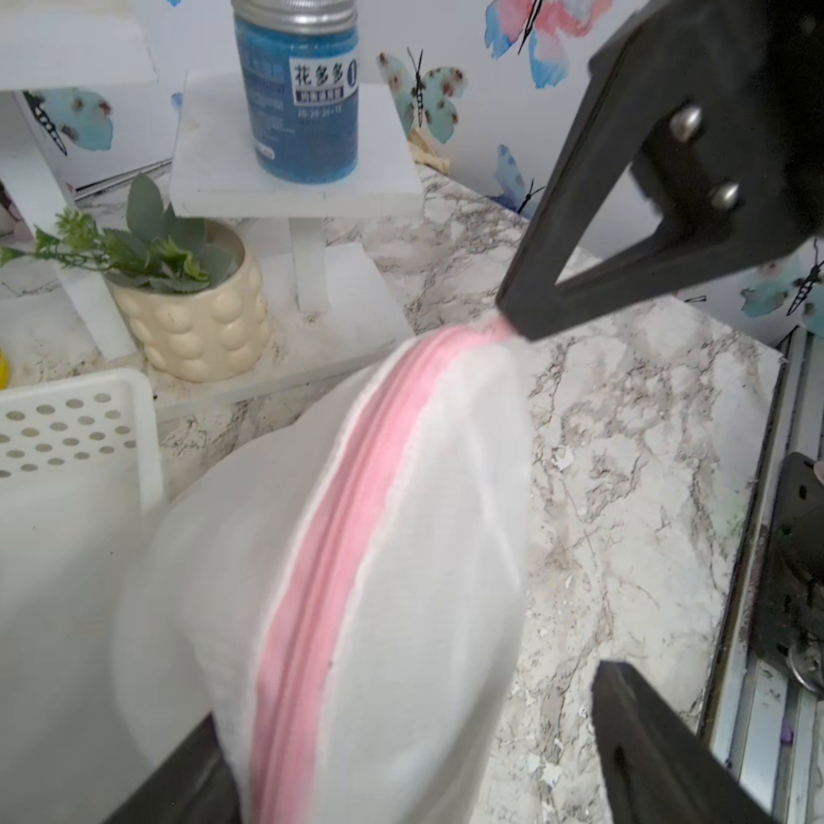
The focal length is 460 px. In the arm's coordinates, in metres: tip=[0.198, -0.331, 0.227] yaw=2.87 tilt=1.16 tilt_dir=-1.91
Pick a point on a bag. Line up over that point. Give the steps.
Bag: pixel (322, 608)
Spot straight below the gripper: (383, 769)
Error right in the picture: about -0.024 m
Error up in the picture: about 0.003 m
Picture right, in the arm's axes = (cos(yaw), sin(yaw)) = (cos(2.87), sin(2.87)) = (-0.963, 0.268)
Picture up, in the arm's axes = (-sin(yaw), cos(yaw)) = (-0.268, -0.963)
Move = error right * picture right + error up * picture up = -0.024 * (-0.963, 0.268) + 0.003 * (-0.268, -0.963) = (0.022, -0.009) m
New position = tip + move = (0.198, -0.331) + (0.022, -0.009) = (0.220, -0.340) m
Length of the move = sqrt(0.022^2 + (-0.009)^2) = 0.024 m
Lined up already (within 0.02 m)? 0.024 >= 0.02, so no
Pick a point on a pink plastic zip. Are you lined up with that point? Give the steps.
Pink plastic zip: pixel (294, 656)
Spot straight below the gripper: (383, 769)
Error right in the picture: about -0.026 m
Error up in the picture: about -0.003 m
Picture right, in the arm's axes = (cos(yaw), sin(yaw)) = (cos(2.87), sin(2.87)) = (-0.963, 0.268)
Picture up, in the arm's axes = (-sin(yaw), cos(yaw)) = (-0.268, -0.963)
Move = error right * picture right + error up * picture up = -0.026 * (-0.963, 0.268) + (-0.003) * (-0.268, -0.963) = (0.026, -0.004) m
New position = tip + move = (0.198, -0.331) + (0.026, -0.004) = (0.224, -0.335) m
Length of the move = sqrt(0.026^2 + (-0.004)^2) = 0.026 m
Lined up (within 0.02 m)? 0.026 >= 0.02, so no
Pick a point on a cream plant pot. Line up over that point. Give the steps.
Cream plant pot: pixel (203, 333)
Spot straight below the gripper: (383, 769)
Error right in the picture: about -0.149 m
Error up in the picture: about 0.229 m
Picture right, in the arm's axes = (cos(yaw), sin(yaw)) = (cos(2.87), sin(2.87)) = (-0.963, 0.268)
Picture up, in the arm's axes = (-sin(yaw), cos(yaw)) = (-0.268, -0.963)
Move = error right * picture right + error up * picture up = -0.149 * (-0.963, 0.268) + 0.229 * (-0.268, -0.963) = (0.082, -0.260) m
New position = tip + move = (0.198, -0.331) + (0.082, -0.260) = (0.280, -0.591) m
Length of the move = sqrt(0.082^2 + (-0.260)^2) = 0.273 m
Lined up already (within 0.02 m)? 0.273 >= 0.02, so no
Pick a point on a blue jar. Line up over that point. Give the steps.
Blue jar: pixel (294, 36)
Spot straight below the gripper: (383, 769)
Error right in the picture: about -0.077 m
Error up in the picture: about 0.259 m
Picture right, in the arm's axes = (cos(yaw), sin(yaw)) = (cos(2.87), sin(2.87)) = (-0.963, 0.268)
Picture up, in the arm's axes = (-sin(yaw), cos(yaw)) = (-0.268, -0.963)
Move = error right * picture right + error up * picture up = -0.077 * (-0.963, 0.268) + 0.259 * (-0.268, -0.963) = (0.005, -0.270) m
New position = tip + move = (0.198, -0.331) + (0.005, -0.270) = (0.203, -0.601) m
Length of the move = sqrt(0.005^2 + (-0.270)^2) = 0.270 m
Lined up already (within 0.02 m)? 0.270 >= 0.02, so no
